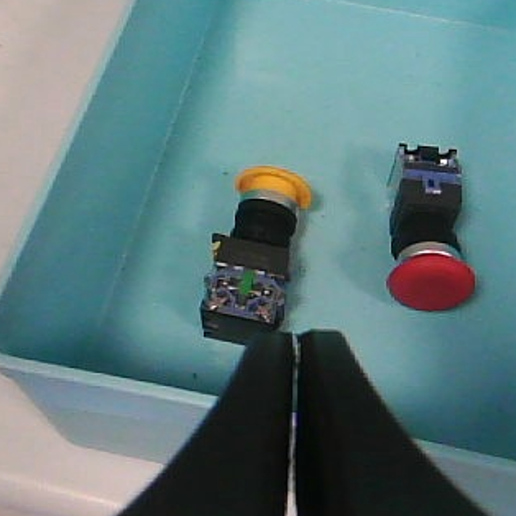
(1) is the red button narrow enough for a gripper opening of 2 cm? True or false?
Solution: false
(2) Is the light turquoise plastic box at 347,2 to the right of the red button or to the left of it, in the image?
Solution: left
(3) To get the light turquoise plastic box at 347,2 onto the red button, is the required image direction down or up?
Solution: down
